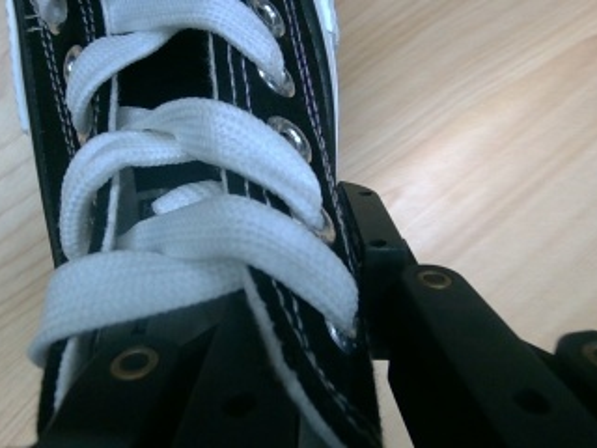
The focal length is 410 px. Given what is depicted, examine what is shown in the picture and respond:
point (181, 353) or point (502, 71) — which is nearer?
point (181, 353)

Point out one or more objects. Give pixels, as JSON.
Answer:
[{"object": "shoe", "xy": [191, 168]}]

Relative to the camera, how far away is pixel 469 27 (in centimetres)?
18.7

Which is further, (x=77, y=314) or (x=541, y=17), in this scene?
(x=541, y=17)

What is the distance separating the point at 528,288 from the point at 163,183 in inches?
7.18

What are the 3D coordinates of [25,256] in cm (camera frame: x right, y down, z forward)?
(-10.5, 1.3, 15.4)

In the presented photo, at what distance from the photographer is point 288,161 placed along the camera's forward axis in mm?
78

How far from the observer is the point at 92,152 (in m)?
0.08

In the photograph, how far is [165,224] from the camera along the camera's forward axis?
0.08m

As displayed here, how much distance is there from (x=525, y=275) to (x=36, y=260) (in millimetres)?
214

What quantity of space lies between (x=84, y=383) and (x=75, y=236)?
1.55 inches

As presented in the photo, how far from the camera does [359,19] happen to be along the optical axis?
177 mm

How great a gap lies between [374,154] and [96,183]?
0.12 meters

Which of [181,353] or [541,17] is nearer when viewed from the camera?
[181,353]

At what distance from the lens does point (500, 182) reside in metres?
0.19

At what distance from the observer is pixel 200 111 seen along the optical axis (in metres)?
0.08

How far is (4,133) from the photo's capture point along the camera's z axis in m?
0.15

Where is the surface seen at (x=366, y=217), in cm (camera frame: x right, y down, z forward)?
(1.6, -0.2, 9.6)
